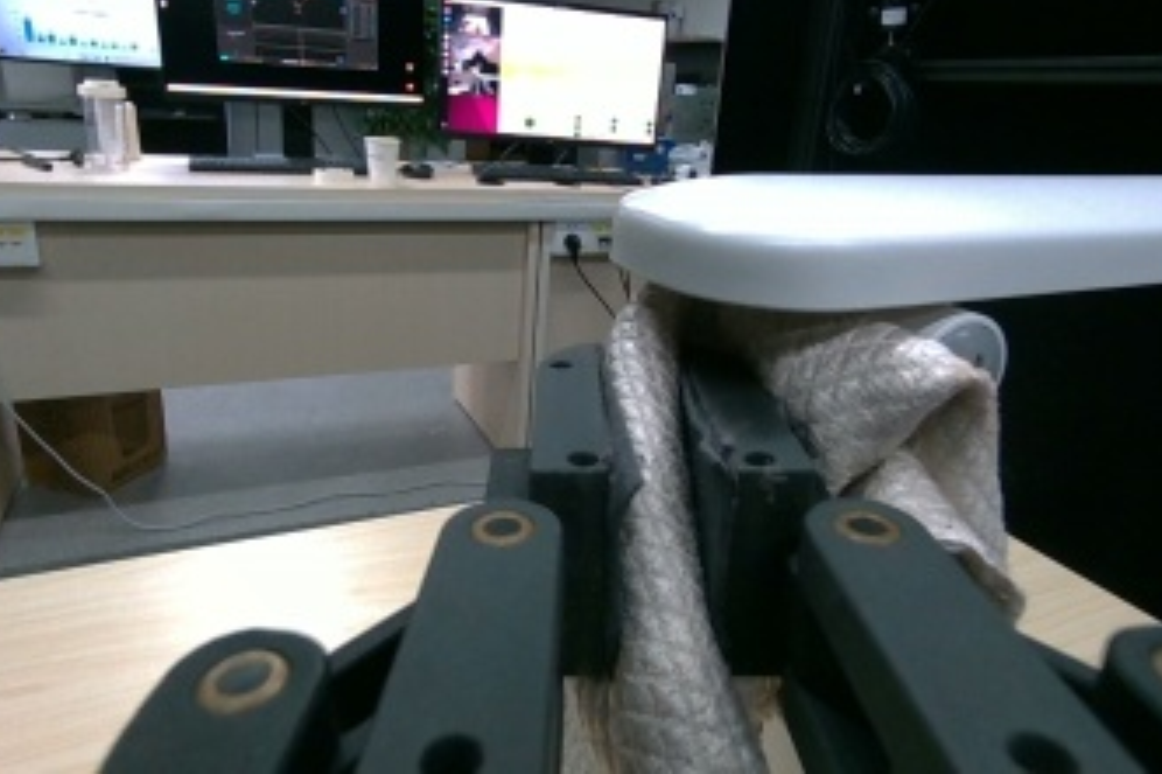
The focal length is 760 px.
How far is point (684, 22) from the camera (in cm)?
507.4
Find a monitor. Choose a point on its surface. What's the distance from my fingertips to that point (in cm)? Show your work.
Where the fingertips would meet: pixel (641, 405), depth ≈ 11.4 cm
Monitor: pixel (554, 64), depth ≈ 203.4 cm
Ahead = object depth − fingertip depth = 203.4 − 11.4 = 192.0 cm
Right of the fingertips ≈ -6.9 cm
Down from the fingertips ≈ -78.6 cm
Total distance = √(ahead² + right² + down²) = √(192.0² + (-6.9)² + (-78.6)²) = 207.6 cm
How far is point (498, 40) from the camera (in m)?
1.984
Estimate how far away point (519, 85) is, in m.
2.034
